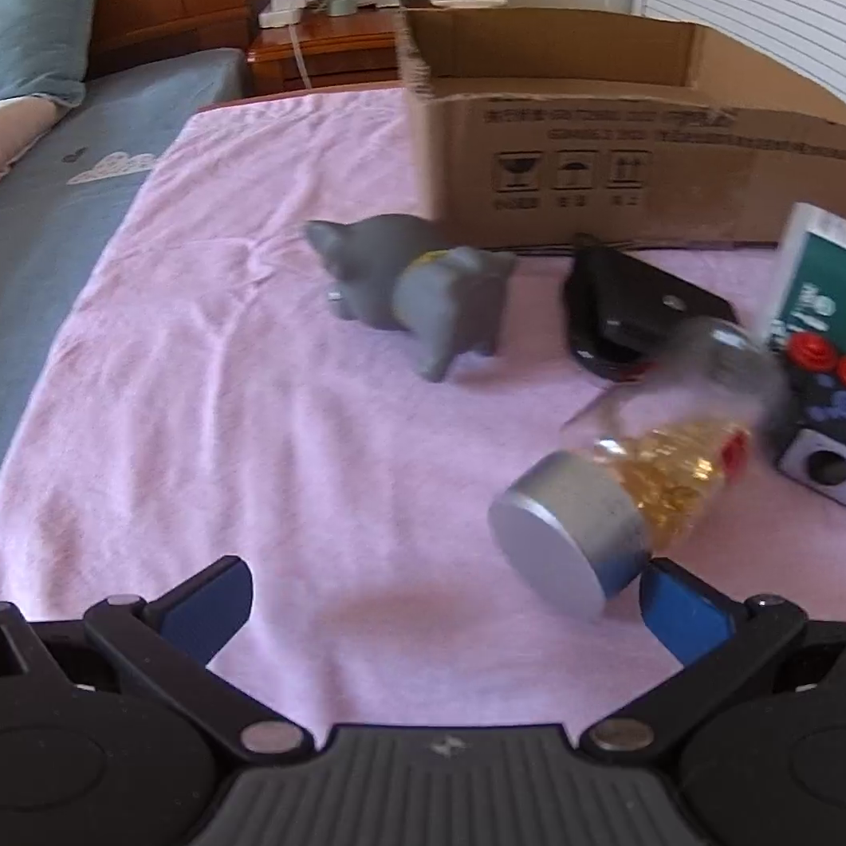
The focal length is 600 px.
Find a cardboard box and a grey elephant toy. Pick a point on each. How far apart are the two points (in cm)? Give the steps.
Cardboard box: pixel (557, 125), depth ≈ 21.1 cm
Grey elephant toy: pixel (398, 276), depth ≈ 19.7 cm
Difference across the image ≈ 9.1 cm
Depth difference = 21.1 - 19.7 = 1.4 cm
Distance = sqrt(difference across the image^2 + depth difference^2) = sqrt(9.1^2 + 1.4^2) = 9.2 cm
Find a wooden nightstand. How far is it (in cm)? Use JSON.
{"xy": [344, 49], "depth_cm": 78.5}
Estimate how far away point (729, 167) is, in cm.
23.1
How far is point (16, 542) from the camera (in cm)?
16.4
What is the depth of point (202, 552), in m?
0.167
